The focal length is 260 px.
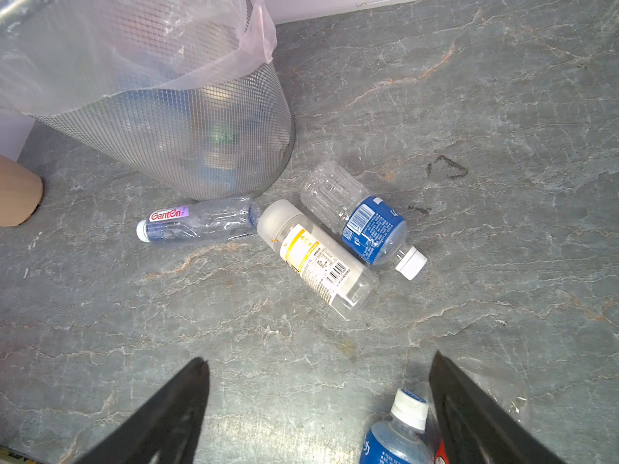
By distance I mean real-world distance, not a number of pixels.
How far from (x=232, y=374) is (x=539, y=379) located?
13.30 inches

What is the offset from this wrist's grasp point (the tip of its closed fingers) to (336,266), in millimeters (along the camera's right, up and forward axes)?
(28, 13, 185)

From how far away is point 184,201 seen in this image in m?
0.440

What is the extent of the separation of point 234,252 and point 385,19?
0.437 m

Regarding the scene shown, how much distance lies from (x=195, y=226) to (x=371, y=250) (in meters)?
0.235

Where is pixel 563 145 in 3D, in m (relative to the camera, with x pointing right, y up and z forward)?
(0.309, 0.098, 0.300)

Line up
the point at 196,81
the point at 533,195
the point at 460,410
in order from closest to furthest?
the point at 460,410 < the point at 196,81 < the point at 533,195

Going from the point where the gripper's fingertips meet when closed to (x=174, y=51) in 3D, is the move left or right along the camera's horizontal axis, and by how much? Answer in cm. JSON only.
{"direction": "left", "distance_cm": 10.0}

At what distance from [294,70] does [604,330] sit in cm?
51.5

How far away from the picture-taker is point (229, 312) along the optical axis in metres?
0.364

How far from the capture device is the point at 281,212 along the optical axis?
32.2 centimetres

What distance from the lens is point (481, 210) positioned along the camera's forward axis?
308 mm

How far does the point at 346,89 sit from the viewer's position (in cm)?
40.7

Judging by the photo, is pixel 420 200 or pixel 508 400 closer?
pixel 508 400

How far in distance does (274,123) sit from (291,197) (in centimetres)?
9.9

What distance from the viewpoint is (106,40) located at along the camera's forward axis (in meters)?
0.160

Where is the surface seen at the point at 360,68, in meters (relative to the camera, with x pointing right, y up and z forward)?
(0.084, 0.248, 0.410)

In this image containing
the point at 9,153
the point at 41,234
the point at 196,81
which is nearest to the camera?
the point at 196,81

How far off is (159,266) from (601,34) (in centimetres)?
69.4

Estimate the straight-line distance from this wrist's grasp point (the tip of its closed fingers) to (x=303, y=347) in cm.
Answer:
24.4

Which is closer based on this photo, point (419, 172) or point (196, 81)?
point (196, 81)

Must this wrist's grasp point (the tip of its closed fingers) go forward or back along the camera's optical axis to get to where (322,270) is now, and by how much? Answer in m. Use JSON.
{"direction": "forward", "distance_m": 0.189}

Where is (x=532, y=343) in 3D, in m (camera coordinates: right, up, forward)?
(0.230, -0.107, 0.262)

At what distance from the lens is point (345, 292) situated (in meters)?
0.272

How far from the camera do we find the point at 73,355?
1.365ft

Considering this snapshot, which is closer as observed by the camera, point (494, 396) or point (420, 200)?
point (494, 396)

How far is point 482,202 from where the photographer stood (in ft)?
1.015
